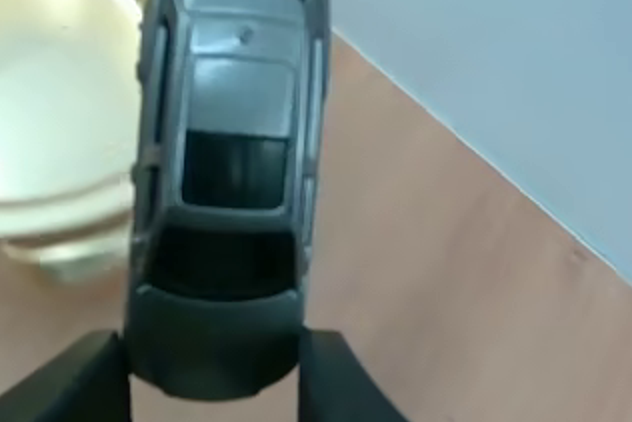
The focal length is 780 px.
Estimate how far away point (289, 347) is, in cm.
11.4
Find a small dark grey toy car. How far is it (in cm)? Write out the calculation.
Pixel: (225, 165)
Endpoints: (137, 162), (317, 172)
Size in pixels = √((317 − 137)² + (172 − 162)²) = 180 px
Actual size ≈ 2.5 cm
Distance from the camera = focal length × actual size / size in pixels = 780 × 2.5 / 180 = 10.8 cm
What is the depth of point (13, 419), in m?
0.085
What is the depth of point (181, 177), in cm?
10.5
